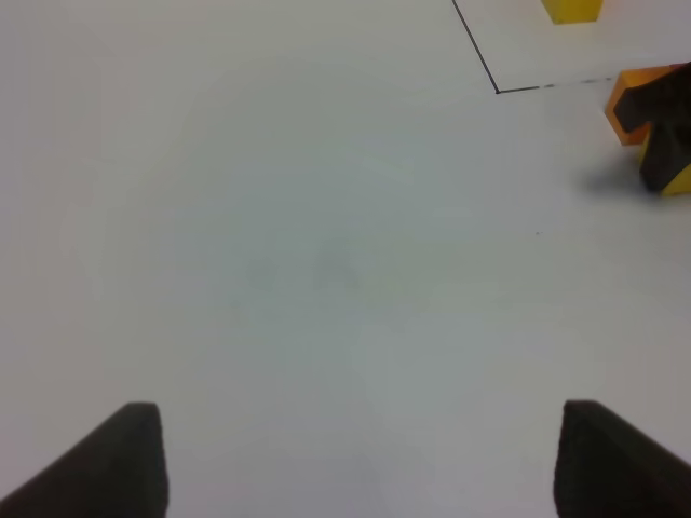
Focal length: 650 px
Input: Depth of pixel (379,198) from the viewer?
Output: 46.9 cm
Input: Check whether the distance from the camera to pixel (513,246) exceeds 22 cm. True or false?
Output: true
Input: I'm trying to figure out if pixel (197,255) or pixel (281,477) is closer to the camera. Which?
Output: pixel (281,477)
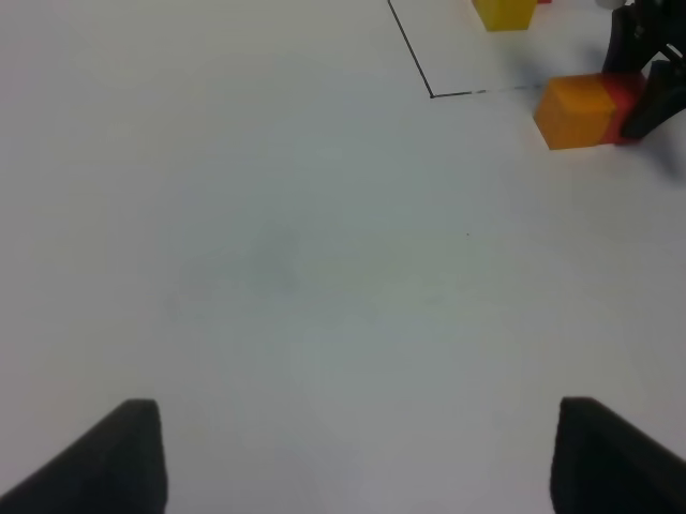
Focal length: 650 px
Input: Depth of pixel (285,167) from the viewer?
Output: 48.4 cm
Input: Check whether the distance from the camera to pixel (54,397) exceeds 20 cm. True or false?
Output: true
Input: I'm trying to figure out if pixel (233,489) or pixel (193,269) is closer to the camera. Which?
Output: pixel (233,489)
